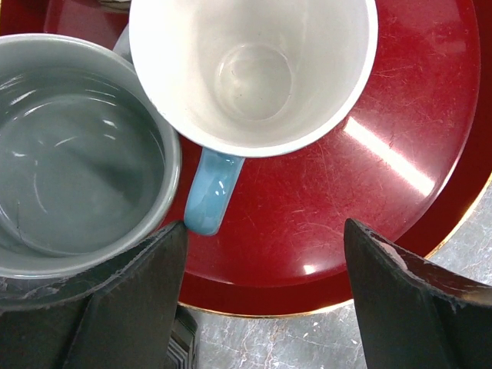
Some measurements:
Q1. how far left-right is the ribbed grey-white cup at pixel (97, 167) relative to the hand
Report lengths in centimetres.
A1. 9.9 centimetres to the left

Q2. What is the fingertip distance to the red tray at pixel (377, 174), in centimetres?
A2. 10.8 centimetres

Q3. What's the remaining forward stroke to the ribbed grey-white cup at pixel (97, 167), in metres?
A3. 0.053 metres

